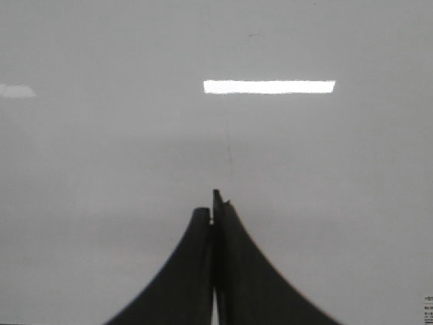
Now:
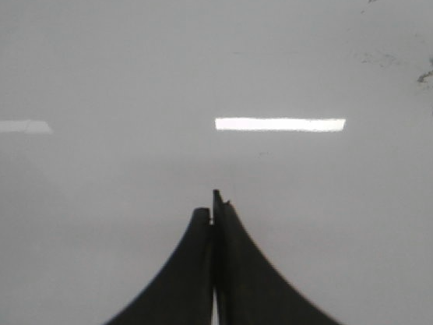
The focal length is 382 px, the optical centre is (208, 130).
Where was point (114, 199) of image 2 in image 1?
[76, 94]
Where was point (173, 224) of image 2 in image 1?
[147, 122]
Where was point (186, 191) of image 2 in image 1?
[162, 83]
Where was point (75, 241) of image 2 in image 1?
[32, 146]
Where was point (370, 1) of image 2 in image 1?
out of view
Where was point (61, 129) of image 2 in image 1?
[10, 12]
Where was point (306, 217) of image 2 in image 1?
[302, 108]
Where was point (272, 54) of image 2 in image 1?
out of view
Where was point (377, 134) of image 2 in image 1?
[388, 7]
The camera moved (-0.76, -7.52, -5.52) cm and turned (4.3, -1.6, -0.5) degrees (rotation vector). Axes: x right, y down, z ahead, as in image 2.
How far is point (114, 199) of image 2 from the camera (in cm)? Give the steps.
In image 1: (76, 94)
Lens distortion: small
With the camera's turn undone = (76, 94) rotated by (-4.3, 1.6, 0.5) degrees = (89, 122)
Shift in y = 122 - 199 = -77 px
Pixels from centre = 122 - 130 = -8 px
Depth = (focal length * move down - pixels from centre * move ahead) / shift = (382 * (-7.52) - (-8) * (-5.52)) / (-77) = (-2872.64 - 44.16) / (-77) = -2916.8 / (-77) = 37.9 cm
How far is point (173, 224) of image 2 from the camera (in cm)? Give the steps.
In image 1: (147, 122)
Lens distortion: small
With the camera's turn undone = (147, 122) rotated by (-4.3, 1.6, 0.5) degrees = (158, 150)
Shift in y = 150 - 224 = -74 px
Pixels from centre = 150 - 130 = 20 px
Depth = (focal length * move down - pixels from centre * move ahead) / shift = (382 * (-7.52) - 20 * (-5.52)) / (-74) = (-2872.64 - (-110.4)) / (-74) = -2762.24 / (-74) = 37.3 cm
